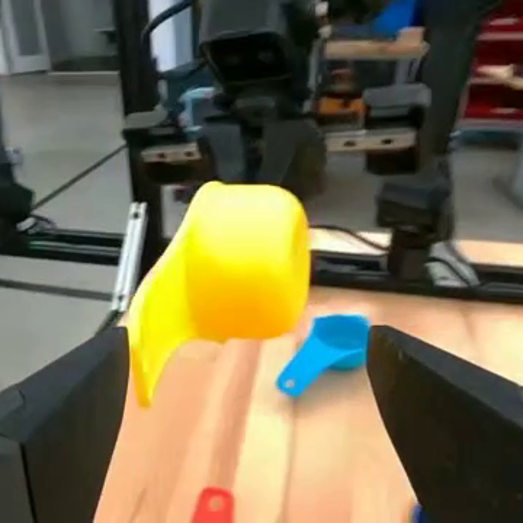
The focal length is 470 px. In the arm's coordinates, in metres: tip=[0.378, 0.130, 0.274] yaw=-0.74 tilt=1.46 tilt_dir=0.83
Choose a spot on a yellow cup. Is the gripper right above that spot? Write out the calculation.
Yellow cup: at (234, 269)
Going straight down, the gripper lands: below the picture
Gap right in the picture ≈ 0.001 m
Gap up in the picture ≈ 0.060 m
Picture right, in the arm's axes = (cos(yaw), sin(yaw)) = (cos(-0.74), sin(-0.74)) = (0.738, -0.674)
Picture up, in the arm's axes = (-sin(yaw), cos(yaw)) = (0.674, 0.738)
Move = gap right × picture right + gap up × picture up = 0.001 × (0.738, -0.674) + 0.060 × (0.674, 0.738) = (0.041, 0.044) m
Target = tip + move = (0.378, 0.130) + (0.041, 0.044) = (0.419, 0.174) m
Length of the move = √(0.041² + 0.044²) = 0.060 m
Lined up (within 0.02 m)? 0.060 ≥ 0.02, so no
